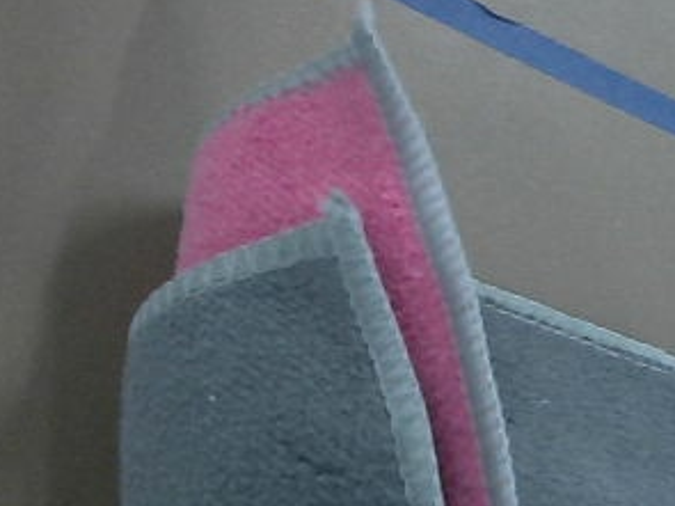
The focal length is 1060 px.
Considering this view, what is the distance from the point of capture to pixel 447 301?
0.601 feet

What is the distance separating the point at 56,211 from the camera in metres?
0.224

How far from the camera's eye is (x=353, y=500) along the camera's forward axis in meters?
0.179

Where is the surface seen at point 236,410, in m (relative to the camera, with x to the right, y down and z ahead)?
(-0.017, 0.027, 0.186)

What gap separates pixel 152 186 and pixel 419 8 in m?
0.082

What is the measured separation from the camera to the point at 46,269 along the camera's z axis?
22.2 cm

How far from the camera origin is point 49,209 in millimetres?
224

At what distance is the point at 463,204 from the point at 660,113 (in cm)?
6.9

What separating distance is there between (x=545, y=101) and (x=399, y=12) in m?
0.046

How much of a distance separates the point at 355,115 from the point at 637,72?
119 mm

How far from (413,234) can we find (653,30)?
13.9cm

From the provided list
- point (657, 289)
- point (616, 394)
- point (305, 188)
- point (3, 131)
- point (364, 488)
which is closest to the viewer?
point (364, 488)

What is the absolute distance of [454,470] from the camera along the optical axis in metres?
0.177

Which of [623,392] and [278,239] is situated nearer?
[278,239]

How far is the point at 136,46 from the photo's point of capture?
23.5 cm

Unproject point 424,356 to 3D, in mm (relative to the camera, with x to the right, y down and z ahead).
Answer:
(15, 18, 182)

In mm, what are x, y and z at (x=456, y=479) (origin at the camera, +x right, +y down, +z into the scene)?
(20, 37, 177)

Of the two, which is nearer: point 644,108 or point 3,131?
point 3,131

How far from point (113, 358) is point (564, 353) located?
0.104 meters

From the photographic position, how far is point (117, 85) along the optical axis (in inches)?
9.14

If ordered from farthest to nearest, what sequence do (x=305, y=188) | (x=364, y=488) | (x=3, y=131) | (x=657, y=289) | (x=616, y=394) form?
(x=657, y=289) → (x=616, y=394) → (x=3, y=131) → (x=305, y=188) → (x=364, y=488)

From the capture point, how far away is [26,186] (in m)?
0.222

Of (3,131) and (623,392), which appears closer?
(3,131)
